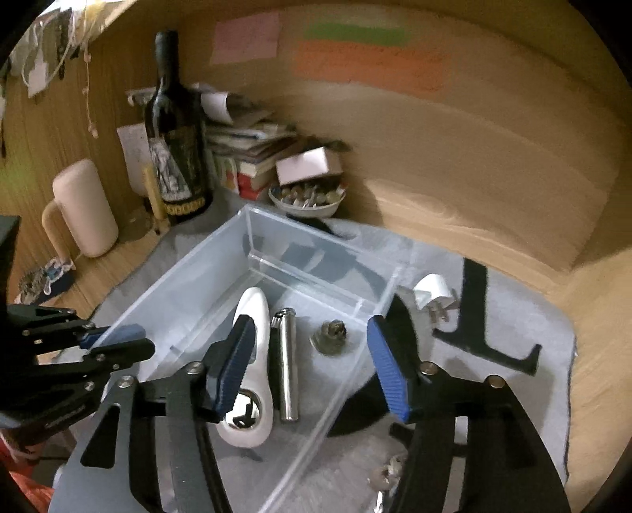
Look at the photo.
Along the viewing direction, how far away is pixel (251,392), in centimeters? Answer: 14.8
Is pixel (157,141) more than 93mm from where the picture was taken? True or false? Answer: True.
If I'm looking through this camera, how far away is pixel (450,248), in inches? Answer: 13.6
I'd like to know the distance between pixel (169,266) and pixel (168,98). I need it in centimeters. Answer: 20.9
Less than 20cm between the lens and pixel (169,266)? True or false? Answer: False.
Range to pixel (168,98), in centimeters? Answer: 19.7
